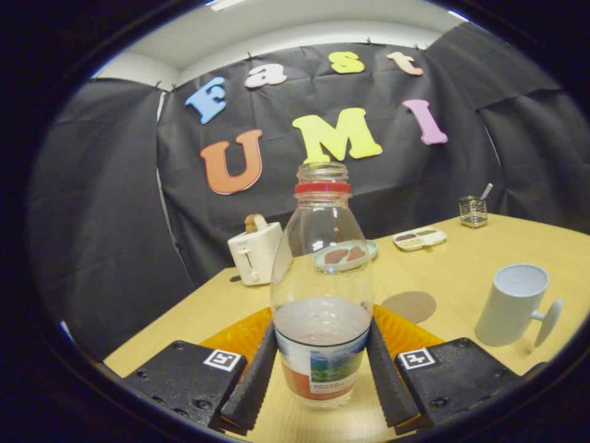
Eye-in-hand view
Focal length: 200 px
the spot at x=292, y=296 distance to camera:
9.2 centimeters.
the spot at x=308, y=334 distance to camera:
8.5 centimeters.
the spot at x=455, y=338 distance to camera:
14.2 centimeters.
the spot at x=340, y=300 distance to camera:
8.8 centimeters.
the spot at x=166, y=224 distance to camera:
86.5 centimeters.
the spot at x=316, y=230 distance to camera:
9.5 centimeters.
